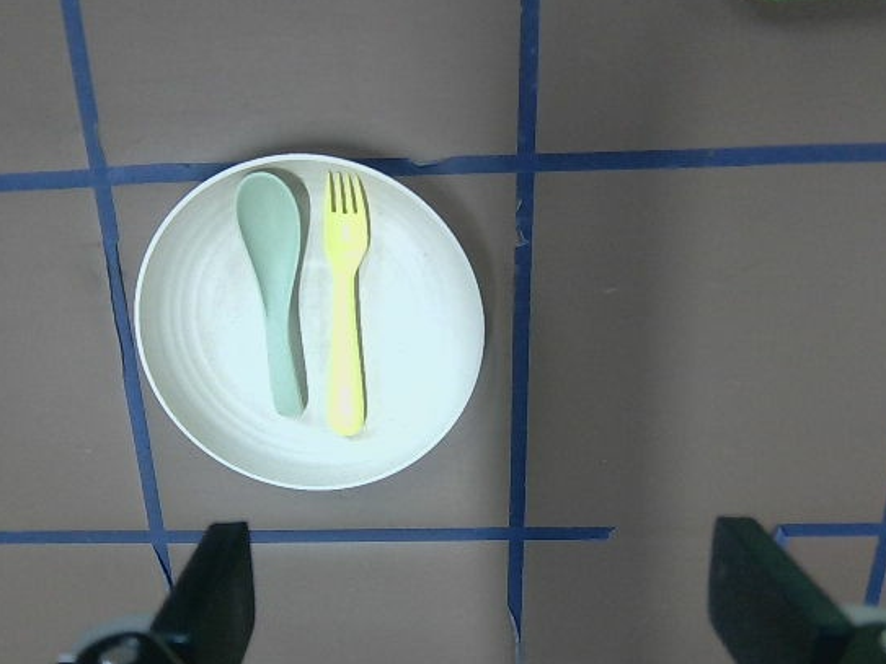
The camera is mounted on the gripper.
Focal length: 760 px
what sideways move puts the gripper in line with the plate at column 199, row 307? Left: 15.1 centimetres
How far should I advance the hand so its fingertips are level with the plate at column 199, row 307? 29.6 centimetres
